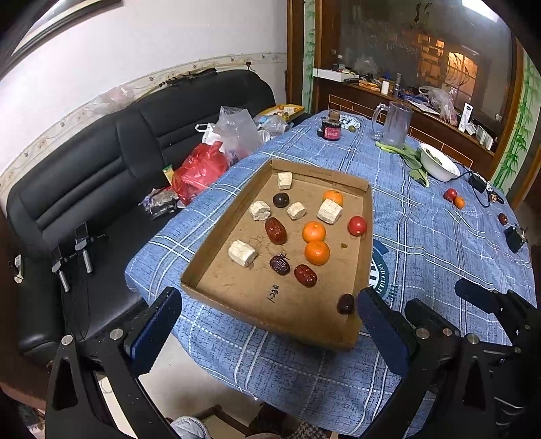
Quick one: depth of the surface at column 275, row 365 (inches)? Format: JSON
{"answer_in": 7.4}
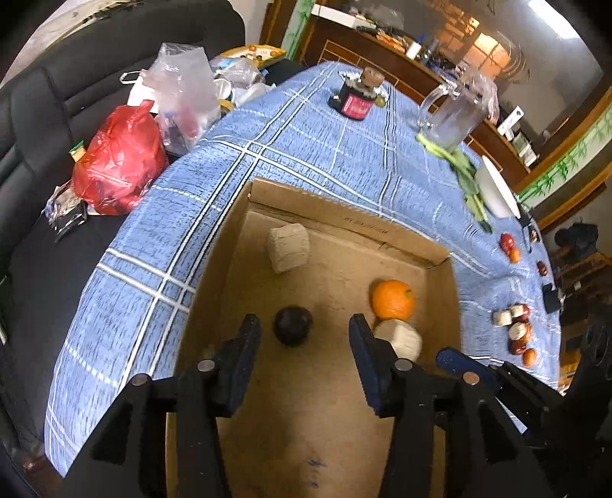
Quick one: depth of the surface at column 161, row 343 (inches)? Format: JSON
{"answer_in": 5.0}
